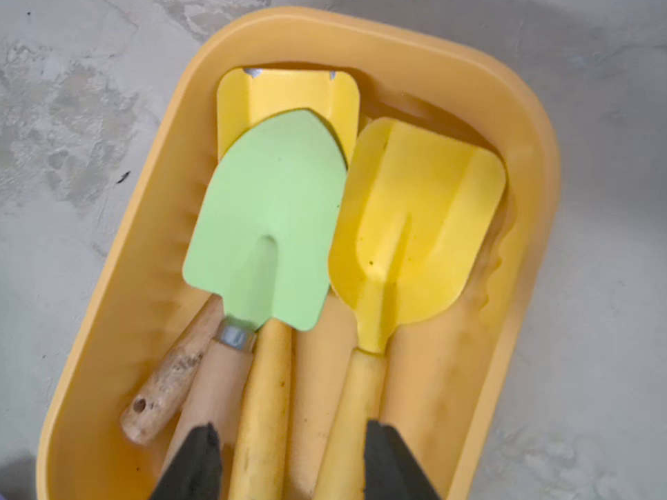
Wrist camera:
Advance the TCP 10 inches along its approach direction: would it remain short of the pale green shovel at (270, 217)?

no

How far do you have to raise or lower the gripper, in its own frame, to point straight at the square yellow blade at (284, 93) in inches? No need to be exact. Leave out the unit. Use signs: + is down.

-1

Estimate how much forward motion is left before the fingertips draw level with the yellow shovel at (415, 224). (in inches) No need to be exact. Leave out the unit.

5

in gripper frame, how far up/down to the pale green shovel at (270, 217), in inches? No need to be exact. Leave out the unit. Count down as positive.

1

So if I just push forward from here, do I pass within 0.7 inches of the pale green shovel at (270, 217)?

no

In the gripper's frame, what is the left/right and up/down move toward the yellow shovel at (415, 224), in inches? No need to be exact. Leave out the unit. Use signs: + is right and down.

(2, 1)

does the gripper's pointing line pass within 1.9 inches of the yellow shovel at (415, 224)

no

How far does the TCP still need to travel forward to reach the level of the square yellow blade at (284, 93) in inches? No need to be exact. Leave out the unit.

7

